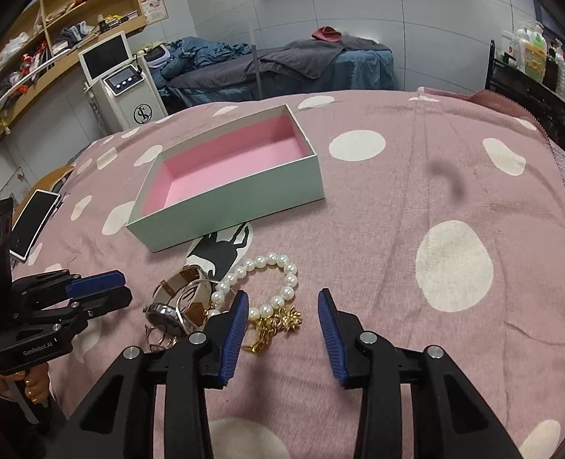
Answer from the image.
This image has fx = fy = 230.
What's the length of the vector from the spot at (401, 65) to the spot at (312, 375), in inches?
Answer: Approximately 56.6 inches.
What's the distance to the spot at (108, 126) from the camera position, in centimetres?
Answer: Approximately 108.8 centimetres.
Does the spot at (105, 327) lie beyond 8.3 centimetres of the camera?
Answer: Yes.
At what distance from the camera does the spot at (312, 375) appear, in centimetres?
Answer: Approximately 11.3 centimetres.
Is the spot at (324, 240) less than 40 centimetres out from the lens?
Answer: Yes.
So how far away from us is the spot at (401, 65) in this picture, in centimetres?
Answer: Approximately 90.8 centimetres.
